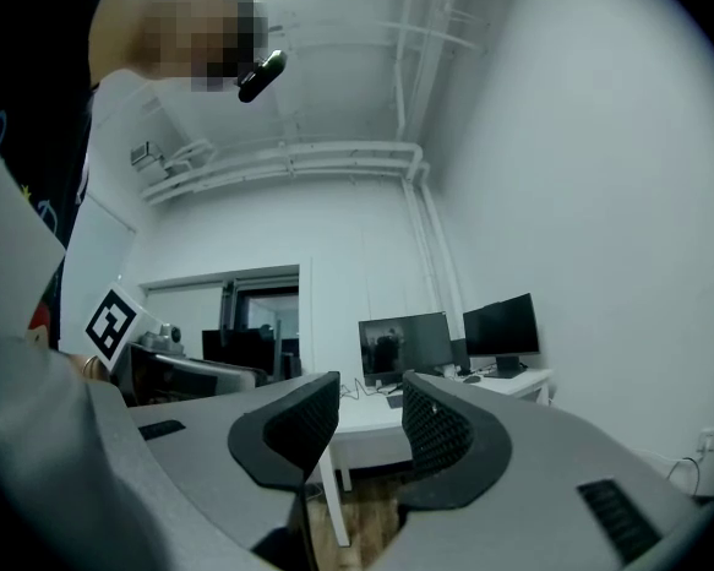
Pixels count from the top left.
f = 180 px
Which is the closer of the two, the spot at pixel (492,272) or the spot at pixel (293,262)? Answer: The spot at pixel (492,272).
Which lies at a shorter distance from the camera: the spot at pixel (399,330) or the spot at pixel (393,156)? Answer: The spot at pixel (399,330).
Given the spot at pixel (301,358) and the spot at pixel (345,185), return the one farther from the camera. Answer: The spot at pixel (345,185).
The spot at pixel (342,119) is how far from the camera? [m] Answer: 1.74 m.
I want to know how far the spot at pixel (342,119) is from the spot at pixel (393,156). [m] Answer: 0.77 m.
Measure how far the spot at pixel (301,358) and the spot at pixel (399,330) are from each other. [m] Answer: 0.75 m.
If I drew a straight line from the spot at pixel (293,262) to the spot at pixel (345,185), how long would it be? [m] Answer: 1.05 m.
